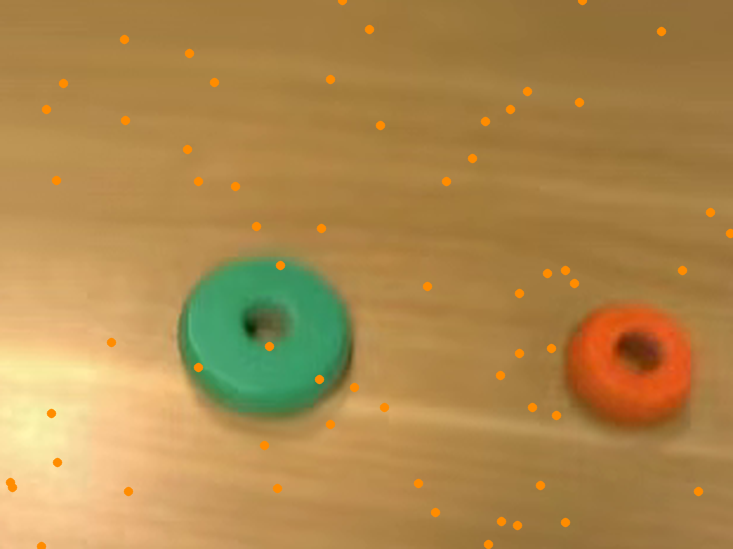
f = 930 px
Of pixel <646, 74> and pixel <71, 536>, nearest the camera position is pixel <71, 536>.
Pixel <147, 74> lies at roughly 386mm from the camera.
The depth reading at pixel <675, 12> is 454mm.
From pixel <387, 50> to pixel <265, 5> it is 58mm.
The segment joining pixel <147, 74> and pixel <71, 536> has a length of 199mm.
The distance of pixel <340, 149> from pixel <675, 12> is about 181mm.
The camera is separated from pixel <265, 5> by 418mm.
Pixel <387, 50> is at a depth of 414mm.
